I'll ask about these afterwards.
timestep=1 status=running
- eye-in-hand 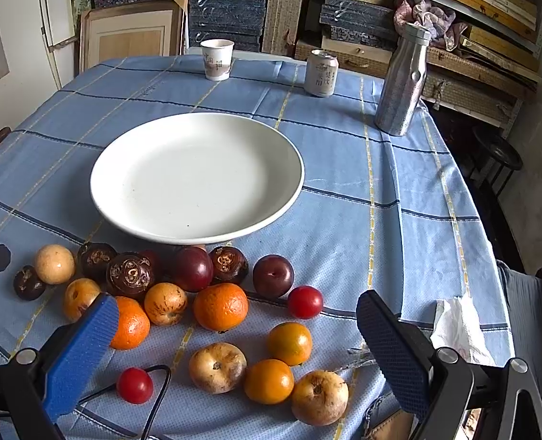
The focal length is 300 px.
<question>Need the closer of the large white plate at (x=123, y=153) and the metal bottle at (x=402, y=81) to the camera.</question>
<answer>large white plate</answer>
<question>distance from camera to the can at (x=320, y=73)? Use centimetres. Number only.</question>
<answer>53.3</answer>
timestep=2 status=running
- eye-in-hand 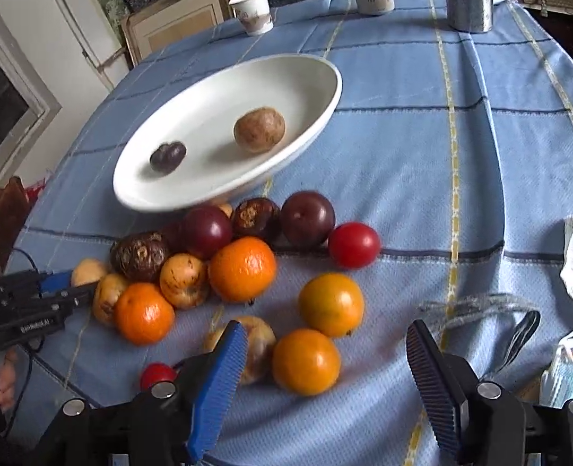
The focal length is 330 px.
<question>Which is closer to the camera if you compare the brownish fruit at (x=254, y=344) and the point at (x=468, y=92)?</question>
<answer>brownish fruit at (x=254, y=344)</answer>
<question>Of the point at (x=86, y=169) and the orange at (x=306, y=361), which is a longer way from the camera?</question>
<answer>point at (x=86, y=169)</answer>
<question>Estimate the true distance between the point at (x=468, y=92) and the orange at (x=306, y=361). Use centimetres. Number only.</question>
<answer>29.6</answer>
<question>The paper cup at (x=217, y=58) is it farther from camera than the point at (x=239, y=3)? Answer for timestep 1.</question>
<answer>No</answer>
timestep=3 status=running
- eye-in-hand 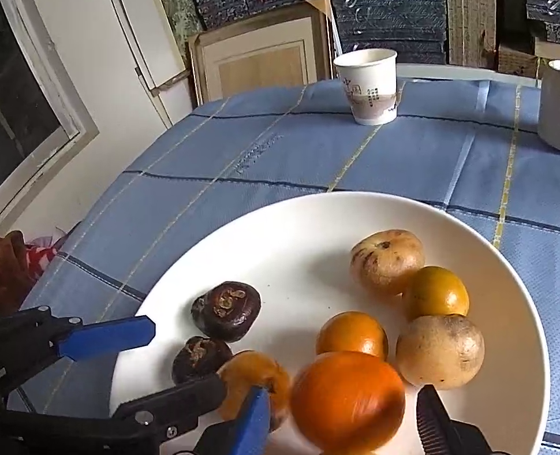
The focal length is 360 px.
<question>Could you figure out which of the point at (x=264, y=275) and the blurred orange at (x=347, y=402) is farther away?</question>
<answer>point at (x=264, y=275)</answer>
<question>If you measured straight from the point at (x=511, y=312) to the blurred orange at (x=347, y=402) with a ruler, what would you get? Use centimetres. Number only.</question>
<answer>10.5</answer>
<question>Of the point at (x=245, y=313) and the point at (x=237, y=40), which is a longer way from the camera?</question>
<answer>point at (x=237, y=40)</answer>
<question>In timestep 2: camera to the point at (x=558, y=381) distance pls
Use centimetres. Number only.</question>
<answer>10.2</answer>
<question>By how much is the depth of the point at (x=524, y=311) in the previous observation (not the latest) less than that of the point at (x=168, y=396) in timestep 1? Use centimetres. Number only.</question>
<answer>6.2</answer>
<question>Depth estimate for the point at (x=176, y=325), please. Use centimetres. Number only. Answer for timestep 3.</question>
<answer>24.5</answer>
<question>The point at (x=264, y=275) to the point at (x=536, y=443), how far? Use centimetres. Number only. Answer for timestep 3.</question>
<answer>20.5</answer>
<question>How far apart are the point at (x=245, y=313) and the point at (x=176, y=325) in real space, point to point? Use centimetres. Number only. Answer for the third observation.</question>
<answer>6.3</answer>
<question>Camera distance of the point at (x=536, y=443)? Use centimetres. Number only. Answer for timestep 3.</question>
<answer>9.8</answer>
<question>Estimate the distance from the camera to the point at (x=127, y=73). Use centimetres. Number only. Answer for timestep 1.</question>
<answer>60.8</answer>
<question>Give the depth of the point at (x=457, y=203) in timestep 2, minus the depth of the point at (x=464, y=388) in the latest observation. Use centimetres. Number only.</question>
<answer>6.3</answer>
